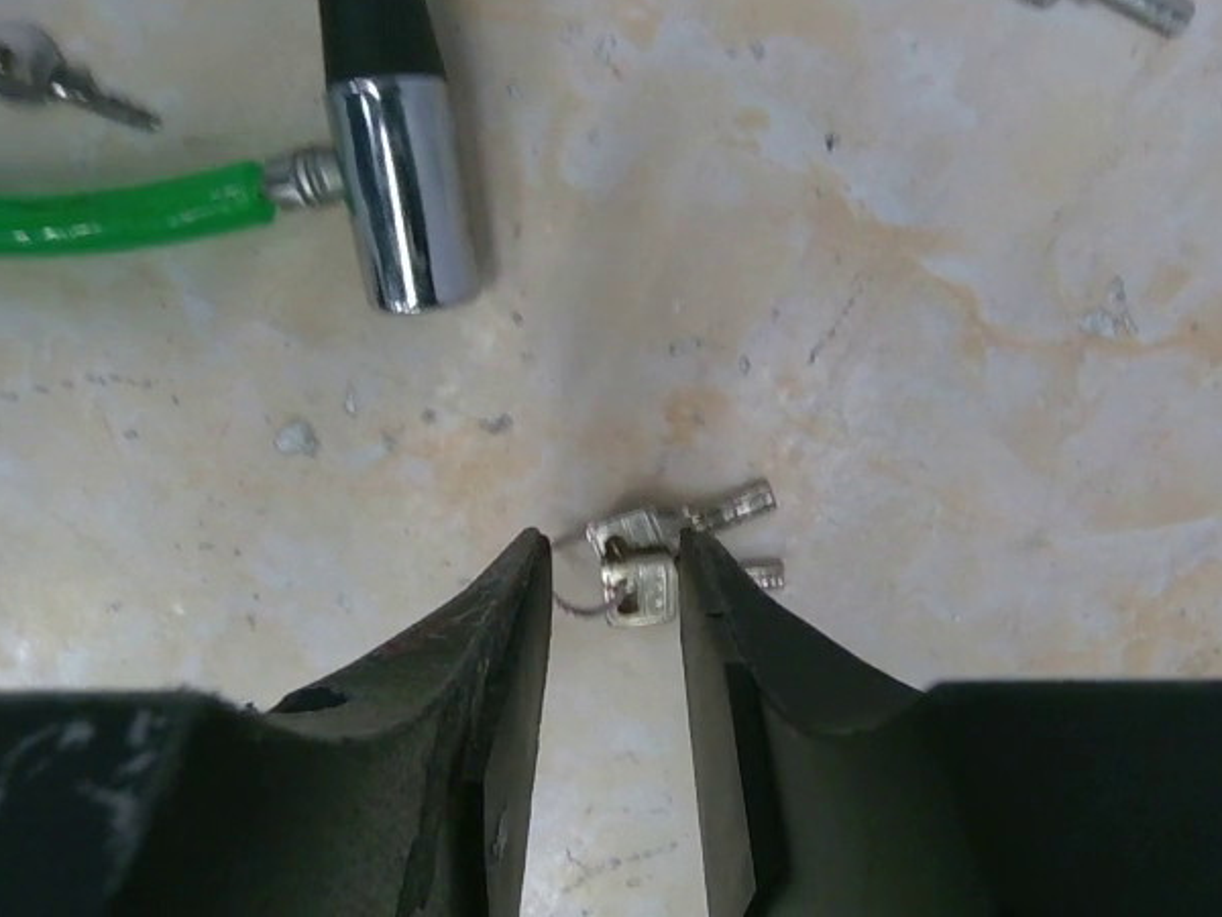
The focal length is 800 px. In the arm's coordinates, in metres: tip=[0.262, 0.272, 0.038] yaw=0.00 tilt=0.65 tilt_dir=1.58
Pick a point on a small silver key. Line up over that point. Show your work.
Small silver key: at (31, 72)
Where the gripper would land: (621, 500)
Error right in the picture: about -0.112 m
Error up in the picture: about 0.085 m
Picture right, in the arm's axes = (cos(yaw), sin(yaw)) = (cos(0.00), sin(0.00)) = (1.000, 0.000)
Picture up, in the arm's axes = (-sin(yaw), cos(yaw)) = (0.000, 1.000)
Move = error right * picture right + error up * picture up = -0.112 * (1.000, 0.000) + 0.085 * (0.000, 1.000) = (-0.112, 0.085) m
Target = tip + move = (0.262, 0.272) + (-0.112, 0.085) = (0.150, 0.357) m
Distance to move = sqrt((-0.112)^2 + 0.085^2) = 0.141 m
Lined up already (within 0.02 m)? 0.141 >= 0.02, so no
